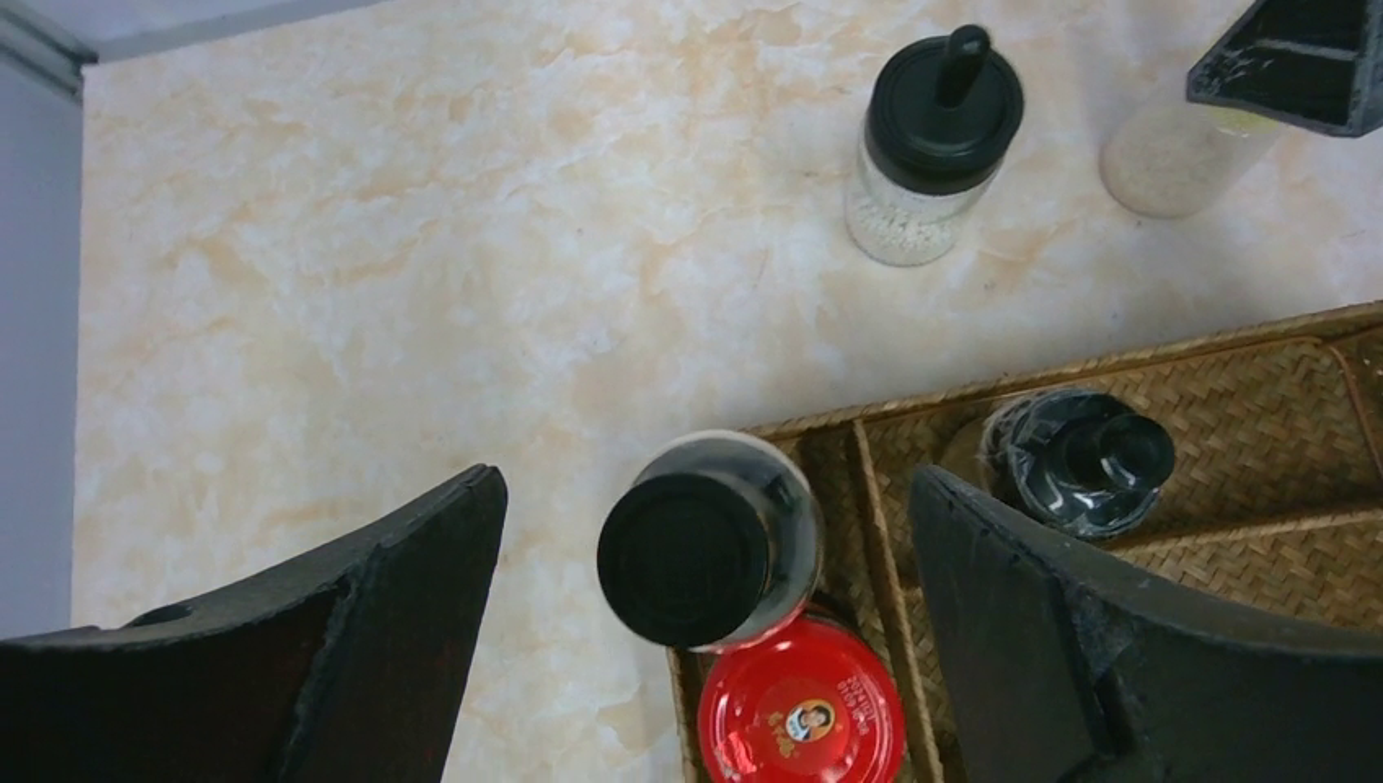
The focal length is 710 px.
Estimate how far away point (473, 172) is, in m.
0.430
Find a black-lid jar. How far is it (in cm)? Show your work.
Pixel: (943, 115)
Edge pixels: (866, 113), (994, 174)
Apparent span = sqrt((994 - 866)^2 + (174 - 113)^2) = 142 px
True span ≈ 5.9 cm
Depth = focal length * true span / apparent span = 710 * 5.9 / 142 = 29.5 cm
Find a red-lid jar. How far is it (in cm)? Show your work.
Pixel: (799, 716)
Edge pixels: (702, 698), (899, 698)
Apparent span = 899 - 702 = 197 px
True span ≈ 6.3 cm
Depth = focal length * true span / apparent span = 710 * 6.3 / 197 = 22.7 cm
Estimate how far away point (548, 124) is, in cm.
43.0
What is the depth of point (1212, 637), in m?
0.063
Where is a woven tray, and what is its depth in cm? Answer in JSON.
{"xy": [1259, 530], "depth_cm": 29.0}
